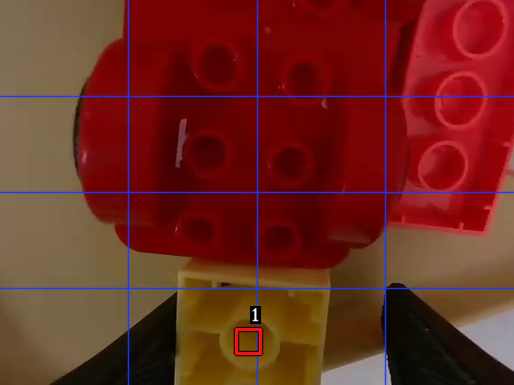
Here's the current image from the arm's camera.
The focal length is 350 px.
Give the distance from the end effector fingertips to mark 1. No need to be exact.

Approximately 1 inch

